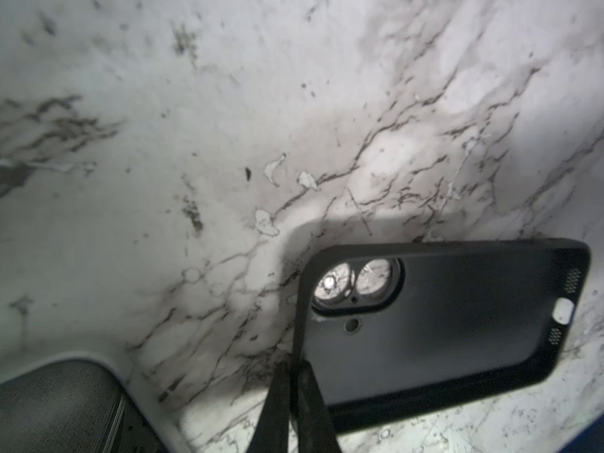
How far off is the spot at pixel (285,277) from whoever took this picture in cm? Leave out the unit.
8.8
How far off is the empty black phone case at (439,325) from whoever took this picture in cm? Leave out the unit.
11.5
How far off is the spot at pixel (325,144) from whoever took this picture in cm? Leave out the unit.
8.2
How far off is the spot at pixel (10,350) from whoever took this picture in cm? Leave out the unit.
6.4
How far off is the spot at pixel (111,154) from whoever took this picture in cm? Leave out the unit.
6.3
How far off is the spot at pixel (29,340) from whoever took this picture in cm? Leave out the unit.
6.5
What's the distance to the spot at pixel (125,147) from the camera position in cm? Leave out the unit.
6.4
